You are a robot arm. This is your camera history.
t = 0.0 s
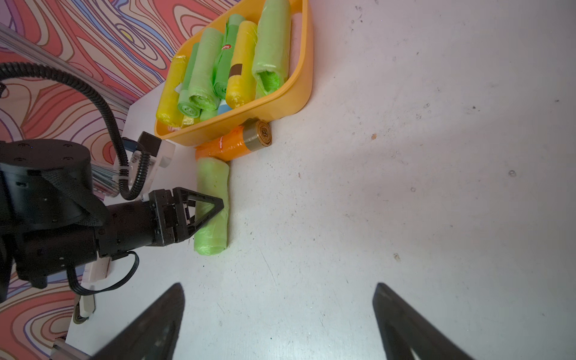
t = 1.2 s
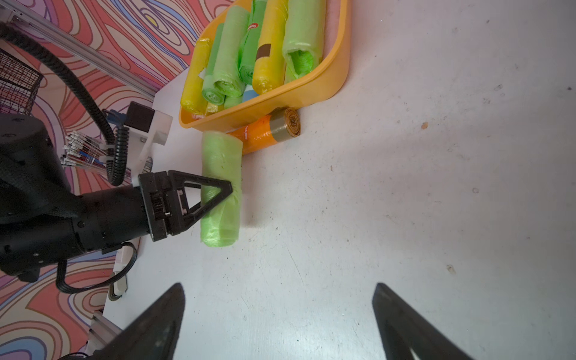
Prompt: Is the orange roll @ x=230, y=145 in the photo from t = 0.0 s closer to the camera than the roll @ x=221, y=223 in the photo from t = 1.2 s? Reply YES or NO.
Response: NO

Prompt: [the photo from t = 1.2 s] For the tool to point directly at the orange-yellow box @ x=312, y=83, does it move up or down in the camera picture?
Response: Up

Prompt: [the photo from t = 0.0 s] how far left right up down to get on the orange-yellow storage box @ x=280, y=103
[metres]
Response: 0.001m right, 0.050m up

